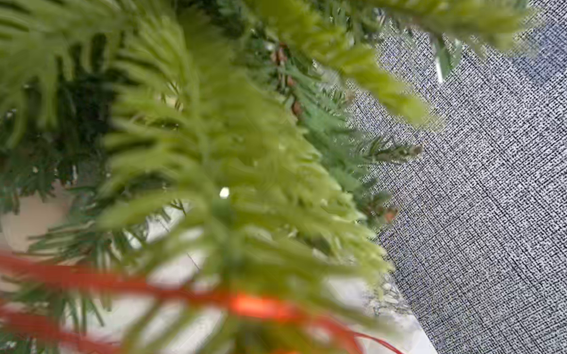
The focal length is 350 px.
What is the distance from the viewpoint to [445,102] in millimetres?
586

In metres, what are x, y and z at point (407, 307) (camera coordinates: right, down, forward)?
(0.189, 0.188, 0.518)

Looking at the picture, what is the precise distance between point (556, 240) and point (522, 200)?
0.066 meters

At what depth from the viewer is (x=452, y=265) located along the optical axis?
1.847 ft

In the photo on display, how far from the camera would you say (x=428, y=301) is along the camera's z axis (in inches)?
22.98

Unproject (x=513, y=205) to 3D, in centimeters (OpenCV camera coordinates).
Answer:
(34.2, 4.1, 51.4)

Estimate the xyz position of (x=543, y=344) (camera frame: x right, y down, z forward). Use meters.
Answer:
(0.371, 0.225, 0.477)

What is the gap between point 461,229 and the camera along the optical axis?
0.558 m

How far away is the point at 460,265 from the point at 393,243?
11.5 centimetres

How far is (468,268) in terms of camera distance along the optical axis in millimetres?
547

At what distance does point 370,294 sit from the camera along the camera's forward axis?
0.477 m

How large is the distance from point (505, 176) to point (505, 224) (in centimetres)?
6.8

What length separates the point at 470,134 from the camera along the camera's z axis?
0.559 meters

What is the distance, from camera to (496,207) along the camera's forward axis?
52.8 centimetres

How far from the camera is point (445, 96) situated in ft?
1.926
